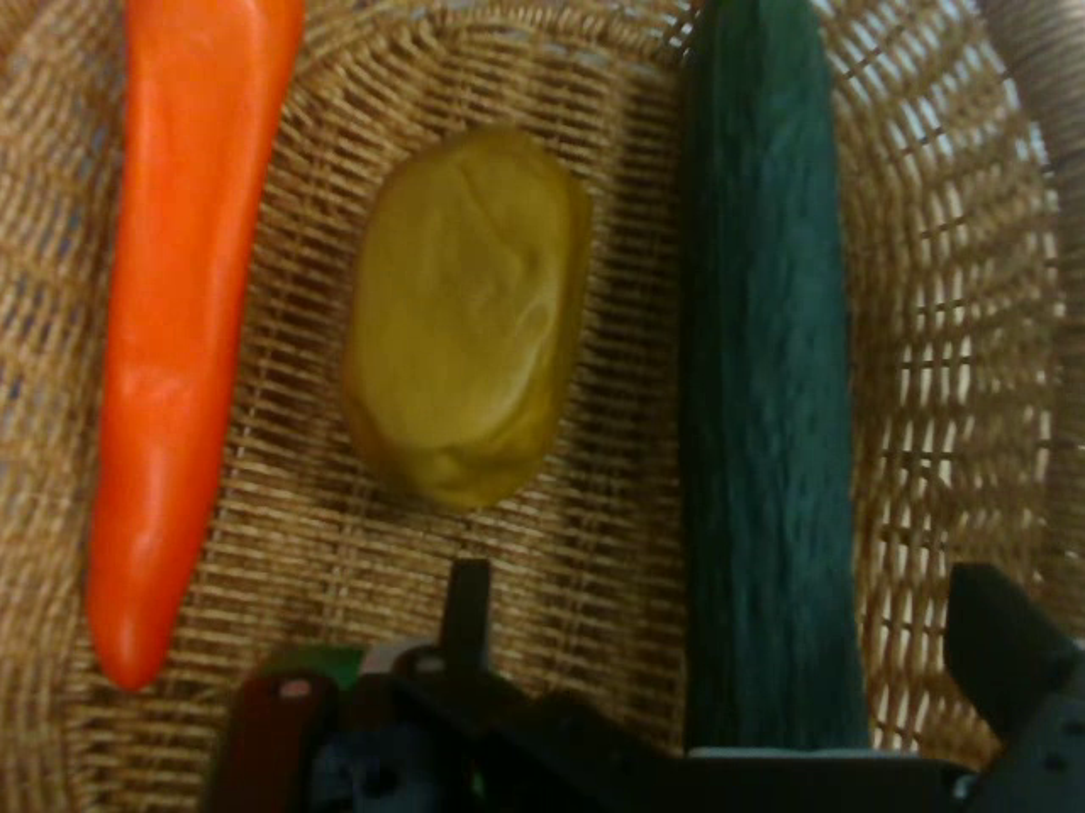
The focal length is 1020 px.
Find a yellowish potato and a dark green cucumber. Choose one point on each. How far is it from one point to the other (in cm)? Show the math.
Yellowish potato: at (468, 312), depth ≈ 21.6 cm
Dark green cucumber: at (765, 341), depth ≈ 22.3 cm
Gap in the image plane ≈ 6.4 cm
Depth gap = 22.3 − 21.6 = 0.7 cm
Total distance = √(gap in the image plane² + depth gap²) = √(6.4² + 0.7²) = 6.4 cm
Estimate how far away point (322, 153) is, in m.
0.278
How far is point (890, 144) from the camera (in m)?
0.267
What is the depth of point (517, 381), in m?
0.215
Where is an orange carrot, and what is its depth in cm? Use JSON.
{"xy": [178, 305], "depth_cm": 22.8}
